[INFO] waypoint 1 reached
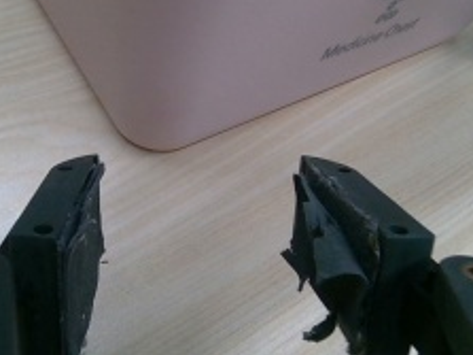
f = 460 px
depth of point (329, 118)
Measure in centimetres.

22

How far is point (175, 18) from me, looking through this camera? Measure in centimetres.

13

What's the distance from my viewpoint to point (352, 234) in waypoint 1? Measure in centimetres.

9

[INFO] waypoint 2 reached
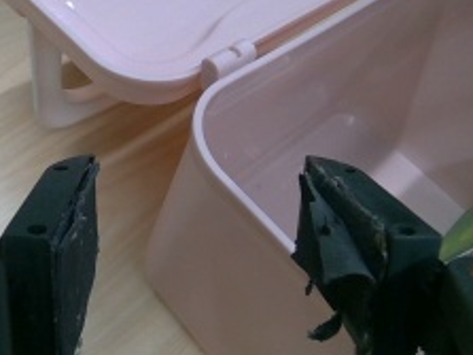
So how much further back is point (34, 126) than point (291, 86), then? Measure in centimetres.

5

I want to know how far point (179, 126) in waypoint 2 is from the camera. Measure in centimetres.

30

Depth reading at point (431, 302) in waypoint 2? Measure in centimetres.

8

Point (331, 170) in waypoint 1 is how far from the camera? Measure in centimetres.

10

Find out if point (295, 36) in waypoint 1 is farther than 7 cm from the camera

yes

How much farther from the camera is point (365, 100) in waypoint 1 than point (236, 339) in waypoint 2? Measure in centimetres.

3

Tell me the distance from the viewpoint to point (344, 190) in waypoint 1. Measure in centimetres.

9

